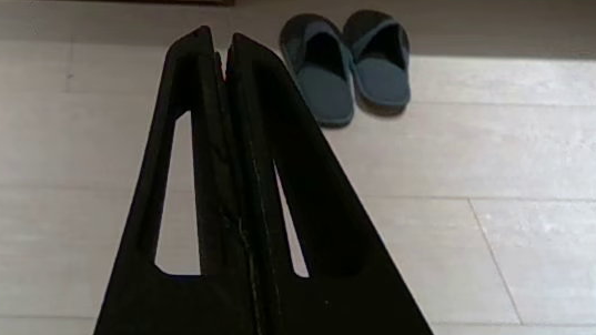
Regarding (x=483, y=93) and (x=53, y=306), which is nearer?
(x=53, y=306)

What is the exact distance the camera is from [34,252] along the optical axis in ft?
2.798

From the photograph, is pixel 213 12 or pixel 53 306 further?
pixel 213 12

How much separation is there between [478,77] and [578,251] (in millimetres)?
352

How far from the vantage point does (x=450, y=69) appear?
4.122 feet

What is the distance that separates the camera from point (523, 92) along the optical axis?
4.068 ft

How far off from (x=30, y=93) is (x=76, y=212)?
0.804 feet

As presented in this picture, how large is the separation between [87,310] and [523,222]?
1.944 feet

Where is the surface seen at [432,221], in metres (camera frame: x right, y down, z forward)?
(0.172, 0.068, 1.011)

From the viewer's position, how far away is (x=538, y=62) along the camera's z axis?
1.307 metres

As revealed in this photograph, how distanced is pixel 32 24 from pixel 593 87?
949 mm

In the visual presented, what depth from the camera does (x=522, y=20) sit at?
4.580 ft

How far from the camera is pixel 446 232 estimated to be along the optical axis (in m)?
1.004

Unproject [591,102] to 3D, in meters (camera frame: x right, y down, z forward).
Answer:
(0.467, -0.111, 1.256)

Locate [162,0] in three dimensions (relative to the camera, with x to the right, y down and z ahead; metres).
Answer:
(-0.243, -0.301, 1.254)

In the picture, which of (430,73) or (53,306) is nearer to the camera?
(53,306)

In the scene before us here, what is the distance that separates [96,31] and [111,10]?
0.068 meters

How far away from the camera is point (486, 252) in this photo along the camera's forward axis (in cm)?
99.2

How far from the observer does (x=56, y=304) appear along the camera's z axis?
2.661ft

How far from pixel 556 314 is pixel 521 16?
655 millimetres

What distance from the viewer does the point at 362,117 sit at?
113.3 centimetres
